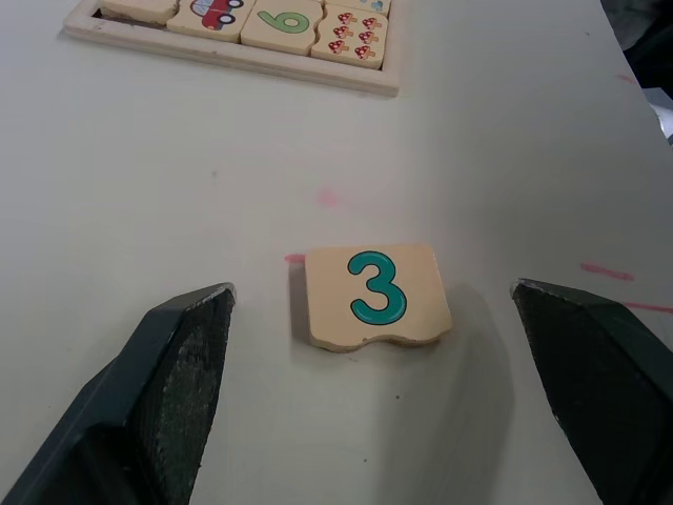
1. Which one is farther, camera-wise: the spot at pixel (277, 322) or the puzzle board at (251, 65)?
The puzzle board at (251, 65) sits farther back.
2. i need the depth for the spot at pixel (251, 92)
Maybe 14.5 cm.
3. Compute the depth of the spot at pixel (243, 442) in camera coordinates.
Somewhere near 8.5 cm.
